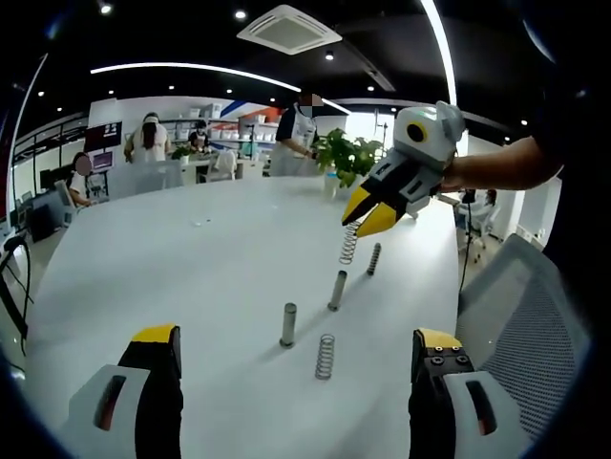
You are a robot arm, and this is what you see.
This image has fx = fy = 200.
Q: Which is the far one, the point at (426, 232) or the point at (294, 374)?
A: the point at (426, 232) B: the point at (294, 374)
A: A
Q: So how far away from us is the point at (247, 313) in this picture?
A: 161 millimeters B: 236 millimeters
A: B
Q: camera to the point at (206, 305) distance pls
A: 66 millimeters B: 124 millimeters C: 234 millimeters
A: C
